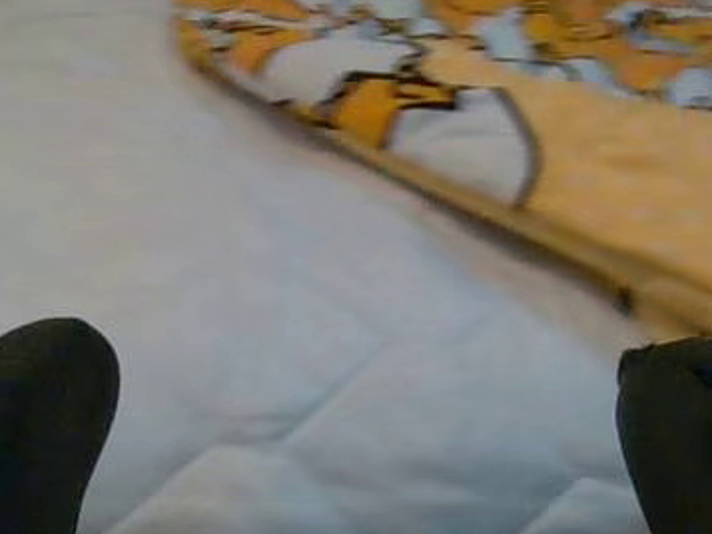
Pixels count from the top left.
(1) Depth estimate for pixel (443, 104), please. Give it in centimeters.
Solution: 55.7 cm
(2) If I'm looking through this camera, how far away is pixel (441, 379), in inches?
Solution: 17.6 in
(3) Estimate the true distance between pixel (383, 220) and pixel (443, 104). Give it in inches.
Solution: 3.4 in
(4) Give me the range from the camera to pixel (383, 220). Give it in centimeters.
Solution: 55.0 cm
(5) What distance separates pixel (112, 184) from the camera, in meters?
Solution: 0.564 m
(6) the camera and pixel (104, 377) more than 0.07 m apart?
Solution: Yes
